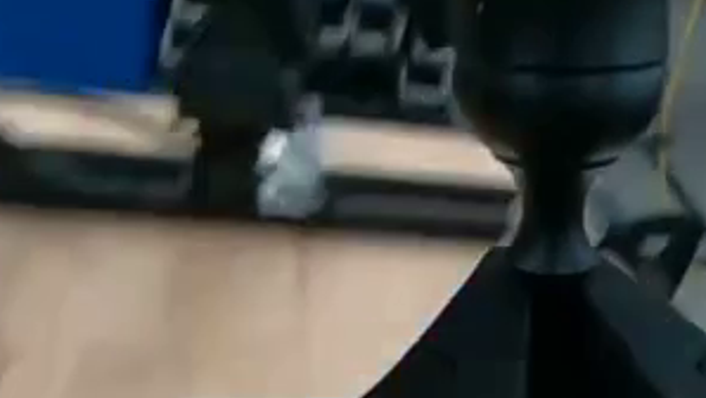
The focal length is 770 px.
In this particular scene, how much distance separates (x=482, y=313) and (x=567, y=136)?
25mm

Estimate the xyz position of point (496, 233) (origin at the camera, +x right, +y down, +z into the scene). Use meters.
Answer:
(0.132, 0.031, 0.691)

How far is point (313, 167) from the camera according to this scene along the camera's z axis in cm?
68.9

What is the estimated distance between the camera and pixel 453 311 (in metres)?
0.08

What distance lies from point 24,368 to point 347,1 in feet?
6.09

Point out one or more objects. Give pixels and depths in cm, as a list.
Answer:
- black goblet holder (565, 15): 8.6 cm

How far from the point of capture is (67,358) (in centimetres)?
52.2

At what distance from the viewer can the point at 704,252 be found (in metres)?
2.22

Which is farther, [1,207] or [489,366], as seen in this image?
[1,207]

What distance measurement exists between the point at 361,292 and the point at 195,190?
6.32 inches

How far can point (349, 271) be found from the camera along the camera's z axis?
24.75 inches

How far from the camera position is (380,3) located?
2238 millimetres

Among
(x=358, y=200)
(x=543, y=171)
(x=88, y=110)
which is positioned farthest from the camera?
(x=88, y=110)

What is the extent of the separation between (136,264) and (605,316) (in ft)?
1.82

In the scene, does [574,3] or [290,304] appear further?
[290,304]

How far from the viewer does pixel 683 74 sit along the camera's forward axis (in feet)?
11.14

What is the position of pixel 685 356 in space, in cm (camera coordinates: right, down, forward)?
(3.1, 1.5, 6.9)

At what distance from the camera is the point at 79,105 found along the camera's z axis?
2.509 feet
